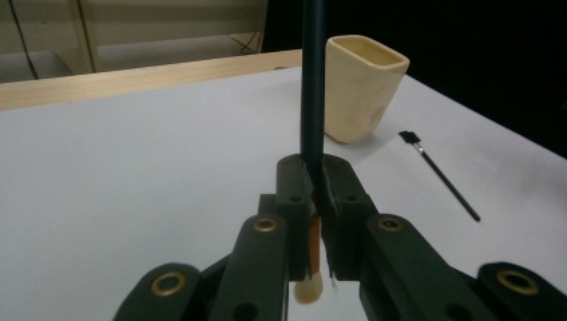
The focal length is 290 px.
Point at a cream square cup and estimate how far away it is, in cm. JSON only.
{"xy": [365, 66], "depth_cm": 30.5}
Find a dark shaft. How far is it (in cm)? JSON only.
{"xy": [313, 111], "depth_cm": 8.1}
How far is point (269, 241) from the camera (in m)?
0.064
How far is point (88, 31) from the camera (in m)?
1.222
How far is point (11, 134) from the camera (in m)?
0.267
